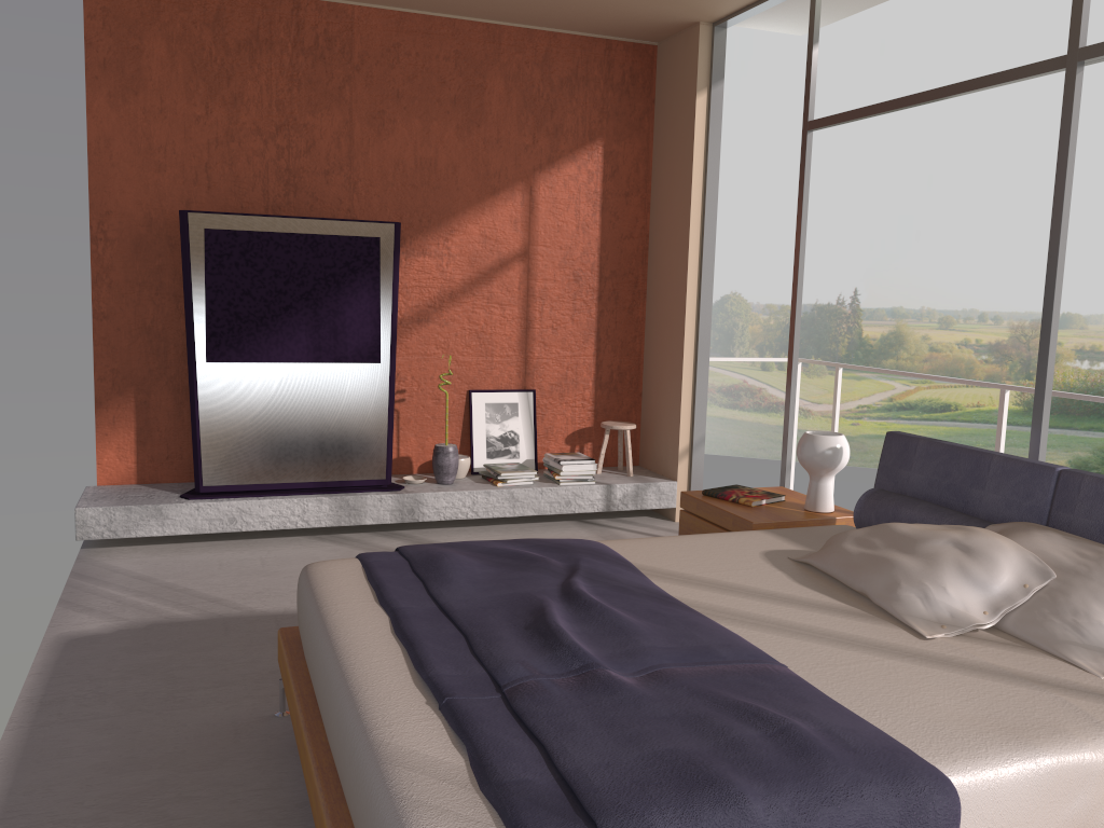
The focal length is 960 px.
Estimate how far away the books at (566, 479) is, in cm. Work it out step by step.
Opposite edges: (545, 475), (595, 479)
Real size ~ 32.7 cm
Size in the image = sqrt((595 - 545)**2 + (479 - 475)**2) = 50 px
Depth = focal length * real size / size in the image = 960 * 32.7 / 50 = 627.8 cm
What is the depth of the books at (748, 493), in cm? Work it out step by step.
Opposite edges: (707, 488), (780, 502)
Real size ~ 34.3 cm
Size in the image = sqrt((780 - 707)**2 + (502 - 488)**2) = 74 px
Depth = focal length * real size / size in the image = 960 * 34.3 / 74 = 445.0 cm
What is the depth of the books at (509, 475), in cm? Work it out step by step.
Opposite edges: (480, 473), (537, 473)
Real size ~ 36.1 cm
Size in the image = 537 - 480 = 57 px
Depth = focal length * real size / size in the image = 960 * 36.1 / 57 = 608.0 cm
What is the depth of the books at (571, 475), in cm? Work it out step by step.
Opposite edges: (548, 473), (594, 479)
Real size ~ 30.2 cm
Size in the image = sqrt((594 - 548)**2 + (479 - 473)**2) = 46 px
Depth = focal length * real size / size in the image = 960 * 30.2 / 46 = 630.3 cm
